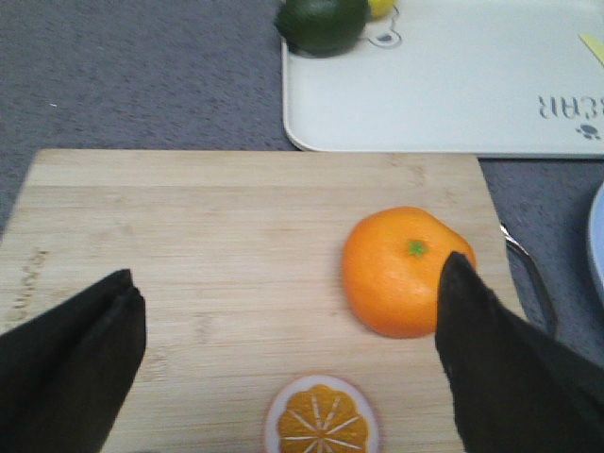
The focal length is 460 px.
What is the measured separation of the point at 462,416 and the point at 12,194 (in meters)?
0.338

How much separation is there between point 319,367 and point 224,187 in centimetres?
14.0

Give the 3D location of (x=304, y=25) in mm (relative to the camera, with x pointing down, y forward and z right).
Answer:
(-161, 416, 1)

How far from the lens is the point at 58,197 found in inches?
12.31

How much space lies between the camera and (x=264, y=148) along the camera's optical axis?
0.375m

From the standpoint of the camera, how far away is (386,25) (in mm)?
495

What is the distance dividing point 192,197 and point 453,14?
372 mm

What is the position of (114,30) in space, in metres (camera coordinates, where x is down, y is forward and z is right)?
(-0.171, 0.456, -0.184)

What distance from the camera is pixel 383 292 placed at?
0.241 metres

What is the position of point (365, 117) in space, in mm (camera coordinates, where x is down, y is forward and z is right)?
(-77, 404, 55)

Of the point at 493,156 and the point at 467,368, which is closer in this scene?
the point at 467,368

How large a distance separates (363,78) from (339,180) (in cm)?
14.3

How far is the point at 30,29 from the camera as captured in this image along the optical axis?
0.448m

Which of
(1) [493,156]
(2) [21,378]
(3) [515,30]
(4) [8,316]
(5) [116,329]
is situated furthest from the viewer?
(3) [515,30]

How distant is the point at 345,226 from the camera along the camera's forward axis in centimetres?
31.7

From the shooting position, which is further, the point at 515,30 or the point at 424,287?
the point at 515,30

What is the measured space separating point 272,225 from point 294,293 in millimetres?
52

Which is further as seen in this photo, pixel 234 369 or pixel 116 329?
pixel 234 369

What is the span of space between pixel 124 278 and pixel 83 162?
264mm

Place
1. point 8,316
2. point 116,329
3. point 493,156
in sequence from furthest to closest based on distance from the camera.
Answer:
point 493,156
point 8,316
point 116,329

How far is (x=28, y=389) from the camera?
67mm

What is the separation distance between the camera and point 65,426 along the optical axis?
7.7 cm

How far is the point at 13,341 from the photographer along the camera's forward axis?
2.85 inches
